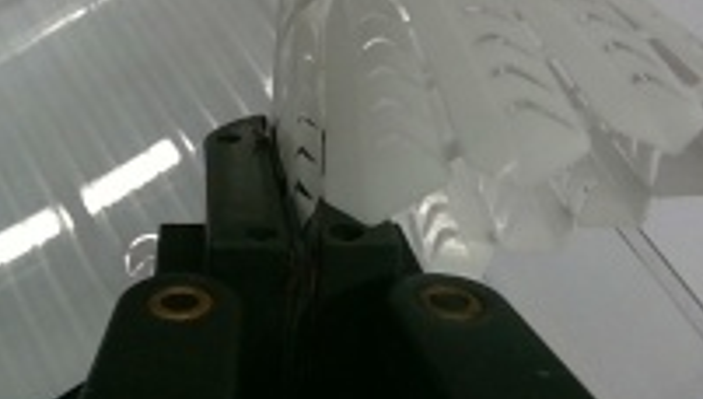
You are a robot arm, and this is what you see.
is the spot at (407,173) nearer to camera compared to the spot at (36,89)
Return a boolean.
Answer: True
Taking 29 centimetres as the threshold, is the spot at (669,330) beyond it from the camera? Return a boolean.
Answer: False
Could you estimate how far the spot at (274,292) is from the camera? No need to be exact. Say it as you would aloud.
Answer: Eight centimetres
